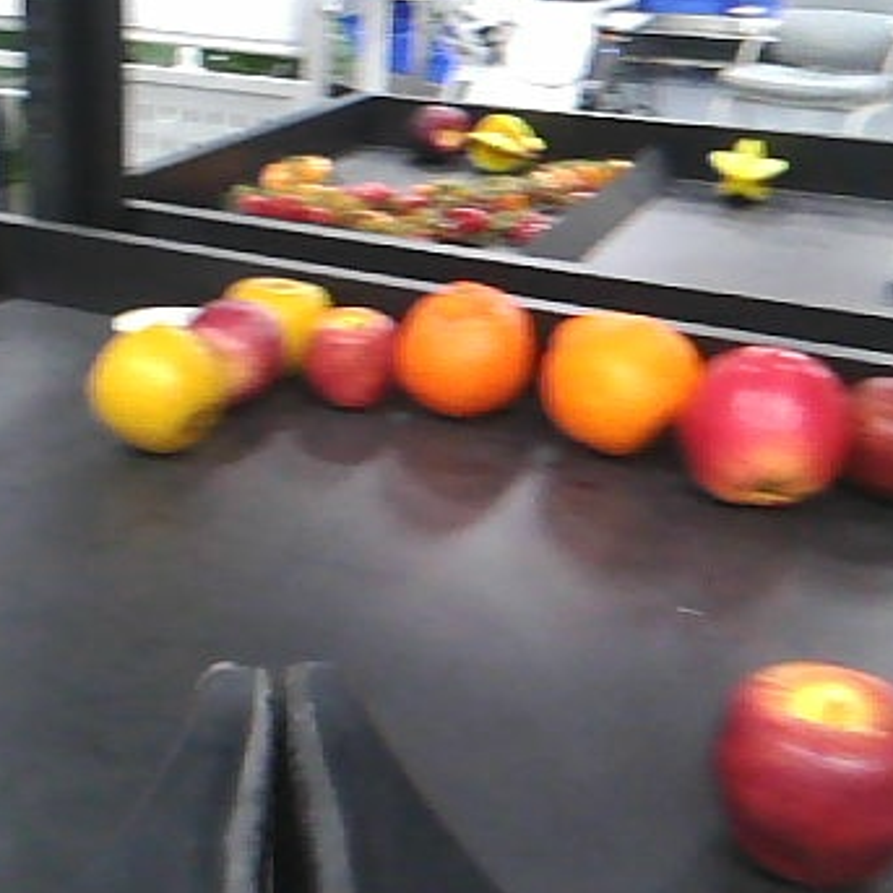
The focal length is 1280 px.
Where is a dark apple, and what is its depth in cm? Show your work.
Pixel: (829, 753)
Endpoints: (830, 665), (830, 886)
Apparent size = 886 − 665 = 221 px
Actual size ≈ 8.1 cm
Depth = focal length × actual size / apparent size = 1280 × 8.1 / 221 = 46.9 cm
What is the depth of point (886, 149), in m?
1.560
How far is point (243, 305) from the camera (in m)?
0.928
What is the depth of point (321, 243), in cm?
113.2
